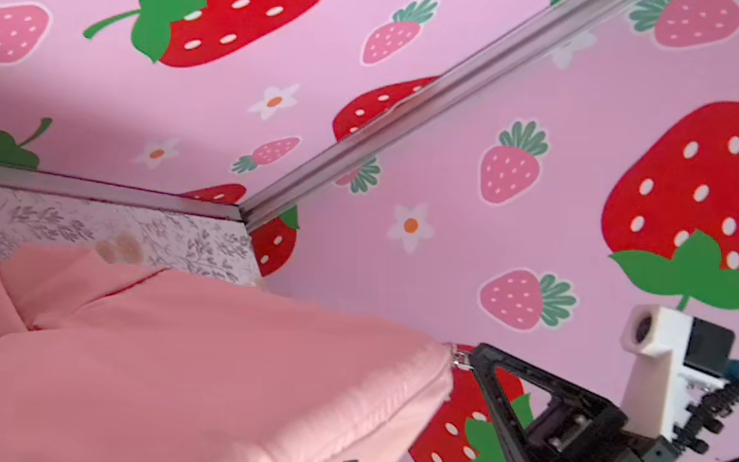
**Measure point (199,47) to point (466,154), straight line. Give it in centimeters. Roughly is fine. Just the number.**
40

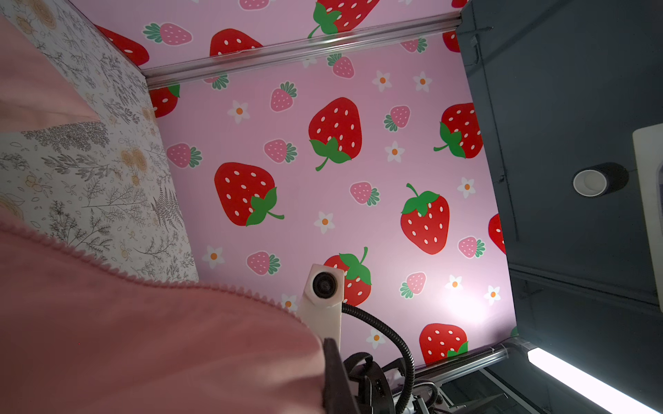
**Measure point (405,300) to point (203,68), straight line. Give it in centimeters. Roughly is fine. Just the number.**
88

